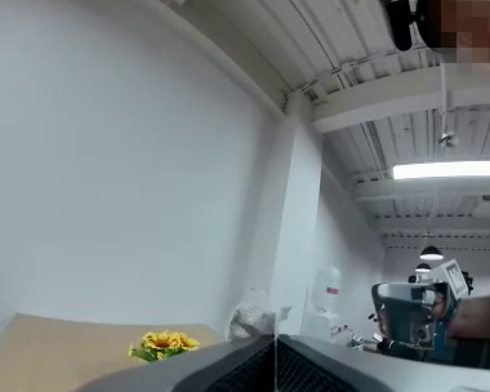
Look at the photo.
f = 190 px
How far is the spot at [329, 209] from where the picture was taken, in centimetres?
Depth: 237.2 centimetres.

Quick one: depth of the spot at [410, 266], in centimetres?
343.0 centimetres or so.

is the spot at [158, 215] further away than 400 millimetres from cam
yes

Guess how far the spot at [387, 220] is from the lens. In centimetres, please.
The camera is 365.2 centimetres from the spot at [387, 220].

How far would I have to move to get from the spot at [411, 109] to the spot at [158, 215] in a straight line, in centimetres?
Estimated: 198.7 centimetres.

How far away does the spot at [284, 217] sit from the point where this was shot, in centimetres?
132.9 centimetres.

